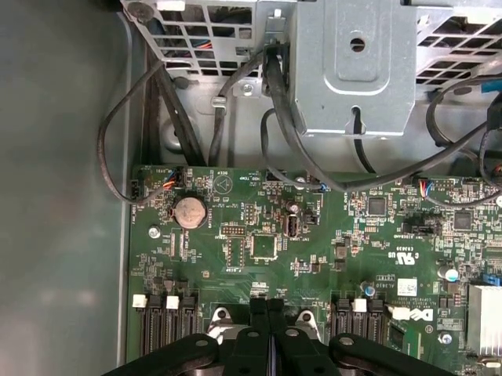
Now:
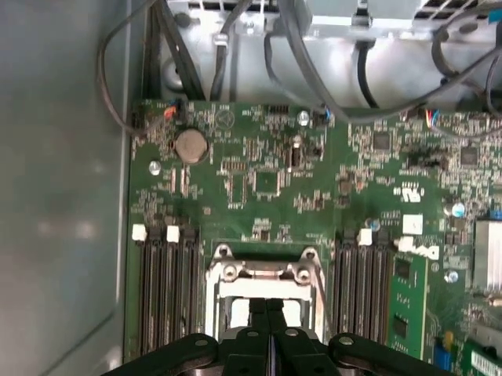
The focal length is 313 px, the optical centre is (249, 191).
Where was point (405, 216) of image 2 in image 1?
[399, 280]
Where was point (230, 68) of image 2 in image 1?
[229, 127]
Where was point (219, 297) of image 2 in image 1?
hidden
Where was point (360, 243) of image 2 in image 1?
[355, 310]
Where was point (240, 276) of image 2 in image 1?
hidden
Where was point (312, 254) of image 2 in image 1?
[309, 316]
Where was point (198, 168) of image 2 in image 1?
[196, 232]
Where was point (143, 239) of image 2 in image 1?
[143, 305]
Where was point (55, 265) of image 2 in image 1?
[57, 359]
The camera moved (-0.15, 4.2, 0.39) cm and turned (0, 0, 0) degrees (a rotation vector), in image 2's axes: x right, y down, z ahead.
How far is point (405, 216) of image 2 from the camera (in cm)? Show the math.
In image 1: (399, 280)
Lens distortion: small
With the camera's turn undone = (399, 280) rotated by (0, 0, 0) degrees = (399, 280)
Shift in y = 280 - 216 = 64 px
Pixels from centre = 280 - 191 = 89 px
Depth = (focal length * move down - pixels from centre * move ahead) / shift = (313 * 4.2 - 89 * 0.39) / 64 = (1314.6 - 34.71) / 64 = 1279.89 / 64 = 20.0 cm
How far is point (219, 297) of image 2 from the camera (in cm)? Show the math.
In image 1: hidden, so can't triangulate
Estimated depth ~ 19.6 cm
